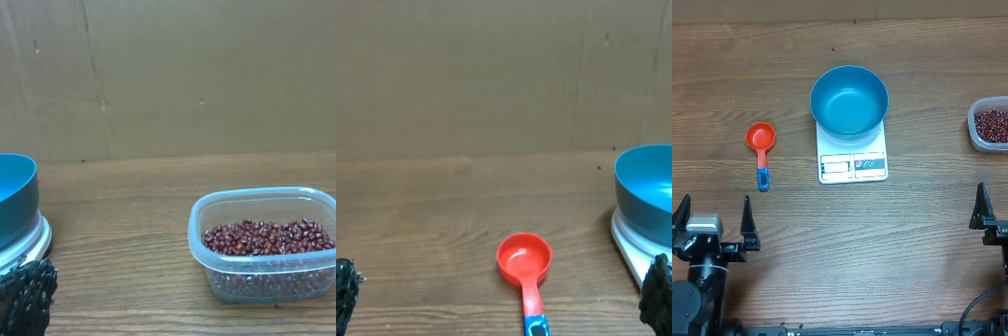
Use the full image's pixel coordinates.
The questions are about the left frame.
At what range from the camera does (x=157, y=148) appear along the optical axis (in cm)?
63.2

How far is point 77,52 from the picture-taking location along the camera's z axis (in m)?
0.565

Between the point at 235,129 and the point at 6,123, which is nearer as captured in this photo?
the point at 235,129

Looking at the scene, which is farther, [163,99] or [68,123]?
[68,123]

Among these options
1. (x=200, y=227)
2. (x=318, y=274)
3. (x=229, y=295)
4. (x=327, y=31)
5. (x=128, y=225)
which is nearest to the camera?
(x=318, y=274)

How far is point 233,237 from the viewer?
0.318m

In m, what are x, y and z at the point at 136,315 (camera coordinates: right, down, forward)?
(-0.030, 0.143, 0.300)

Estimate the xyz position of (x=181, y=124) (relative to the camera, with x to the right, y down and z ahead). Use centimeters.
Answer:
(2.8, -8.7, 60.5)

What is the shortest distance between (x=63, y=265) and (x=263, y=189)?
0.253m

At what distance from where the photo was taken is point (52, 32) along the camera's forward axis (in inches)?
21.78

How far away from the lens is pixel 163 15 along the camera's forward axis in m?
0.522

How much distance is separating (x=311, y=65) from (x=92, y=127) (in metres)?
0.436

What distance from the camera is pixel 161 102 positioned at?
0.589 metres

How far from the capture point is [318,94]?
21.72 inches

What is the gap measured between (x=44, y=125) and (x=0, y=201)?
34.6cm

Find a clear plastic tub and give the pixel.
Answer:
(274,240)

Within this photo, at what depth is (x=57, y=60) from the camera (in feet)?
1.886

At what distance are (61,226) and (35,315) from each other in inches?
14.96
